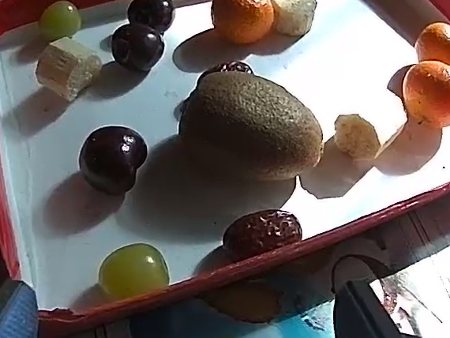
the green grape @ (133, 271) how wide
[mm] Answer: 26 mm.
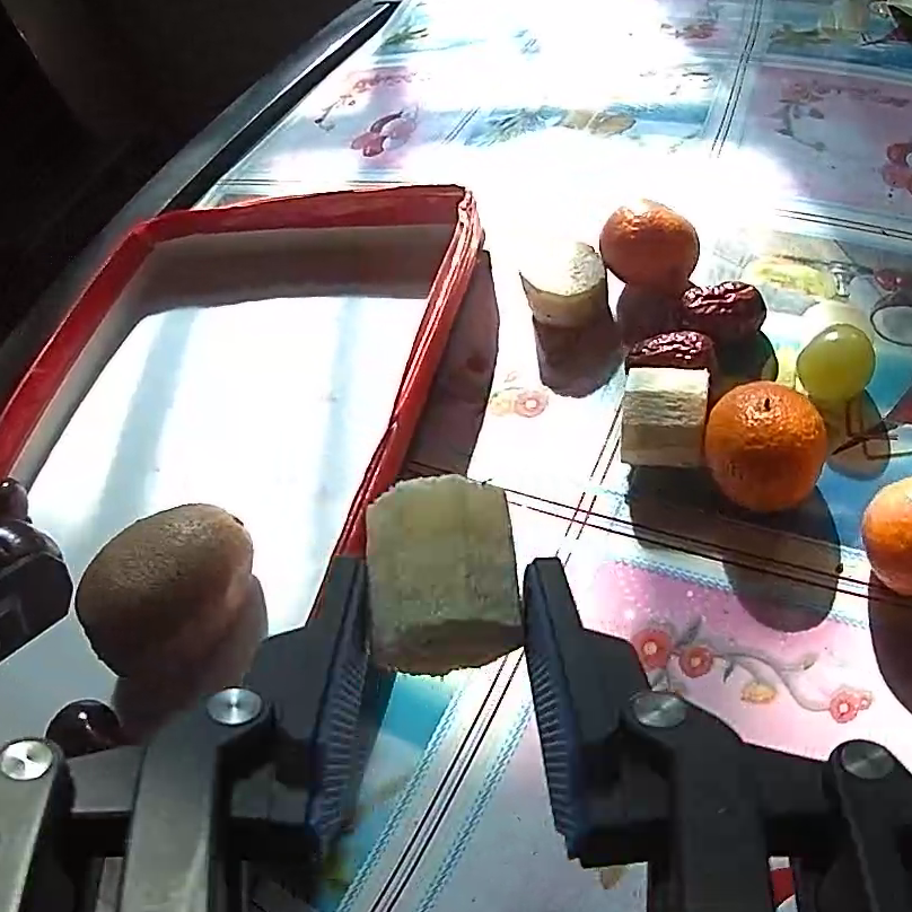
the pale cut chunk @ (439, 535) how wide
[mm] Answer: 24 mm.
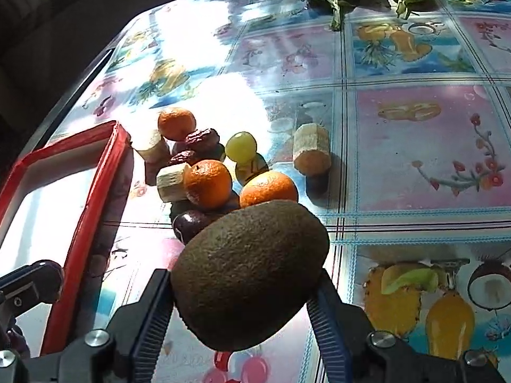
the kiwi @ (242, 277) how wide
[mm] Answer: 57 mm.
